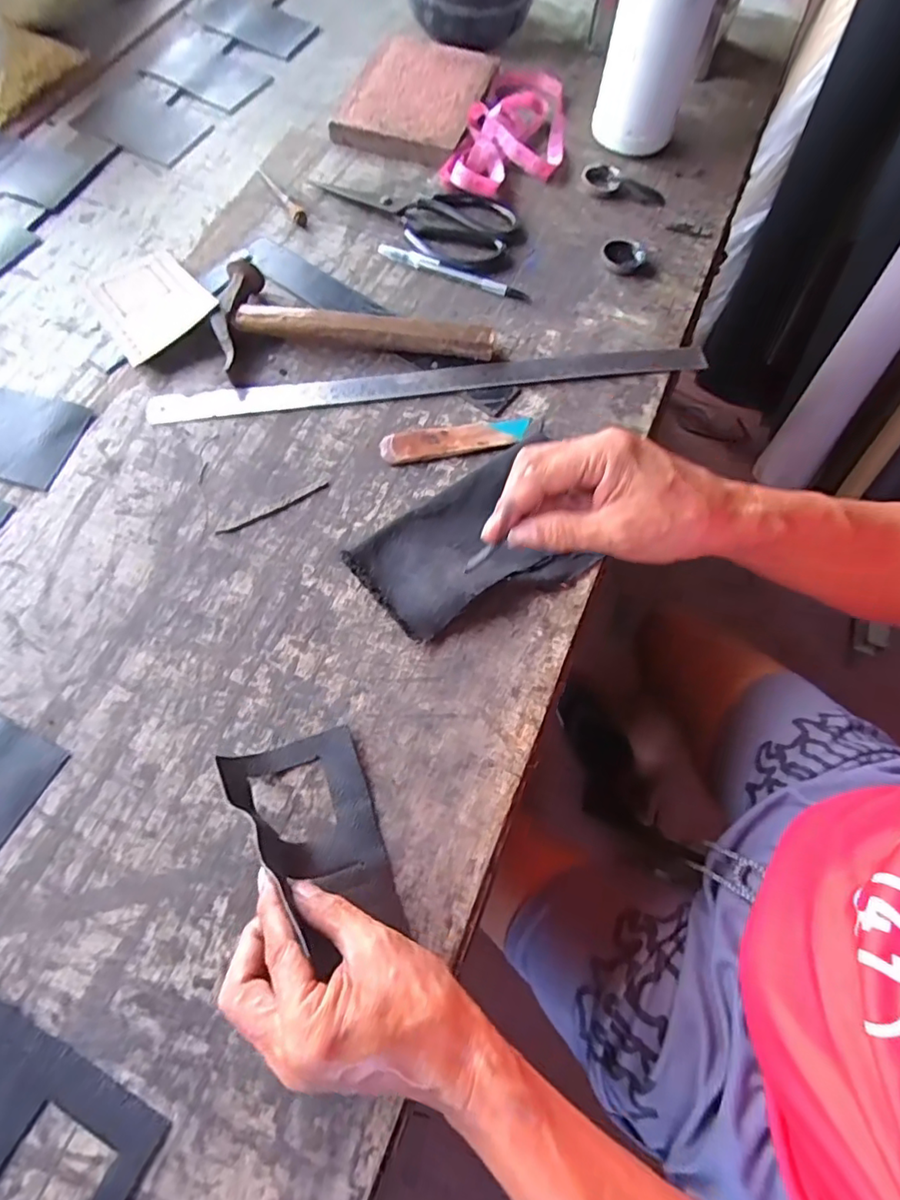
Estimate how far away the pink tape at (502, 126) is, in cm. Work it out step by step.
Opposite edges: (497, 75), (496, 196)
Real span ≈ 12.7 cm
Span in pixels = √((497 − 496)² + (196 − 75)²) = 121 px
Focal length ≈ 560 px
Distance from the camera = focal length × real span / span in pixels = 560 × 12.7 / 121 = 58.8 cm
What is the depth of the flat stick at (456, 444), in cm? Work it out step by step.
Opposite edges: (379, 451), (528, 432)
Real span ≈ 12.1 cm
Span in pixels = √((528 − 379)² + (451 − 432)²) = 150 px
Distance from the camera = focal length × real span / span in pixels = 560 × 12.1 / 150 = 45.2 cm
